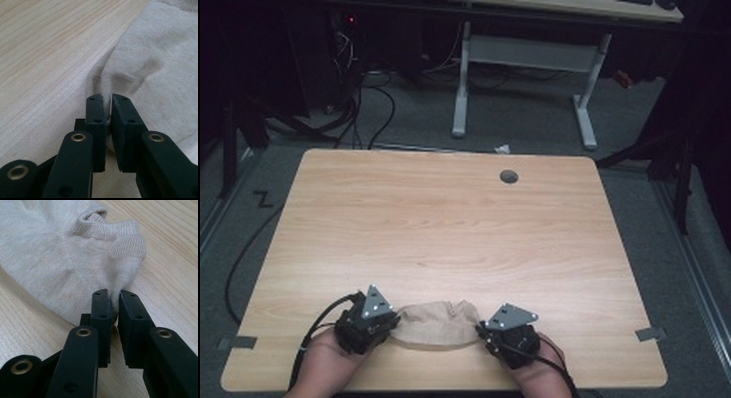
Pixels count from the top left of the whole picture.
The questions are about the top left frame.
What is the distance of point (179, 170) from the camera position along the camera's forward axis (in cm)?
5.4

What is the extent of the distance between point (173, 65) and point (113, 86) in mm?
44

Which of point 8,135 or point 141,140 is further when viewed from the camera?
point 8,135

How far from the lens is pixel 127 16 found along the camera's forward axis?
15.9 cm

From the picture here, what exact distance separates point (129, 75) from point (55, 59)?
6.2 cm

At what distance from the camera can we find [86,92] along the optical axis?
0.424 ft

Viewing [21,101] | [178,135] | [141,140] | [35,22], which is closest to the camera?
[141,140]

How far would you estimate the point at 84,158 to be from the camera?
60 mm

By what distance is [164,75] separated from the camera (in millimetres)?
115

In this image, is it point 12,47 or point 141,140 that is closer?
point 141,140

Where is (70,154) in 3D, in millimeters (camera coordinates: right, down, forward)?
(-10, 19, 61)

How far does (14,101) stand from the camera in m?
0.126

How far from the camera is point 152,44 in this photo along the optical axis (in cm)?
12.8

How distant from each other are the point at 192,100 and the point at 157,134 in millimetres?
48

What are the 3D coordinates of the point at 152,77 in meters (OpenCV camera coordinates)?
(0.033, -0.014, 0.115)

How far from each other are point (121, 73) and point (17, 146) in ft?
0.270

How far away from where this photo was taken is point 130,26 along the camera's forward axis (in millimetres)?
147
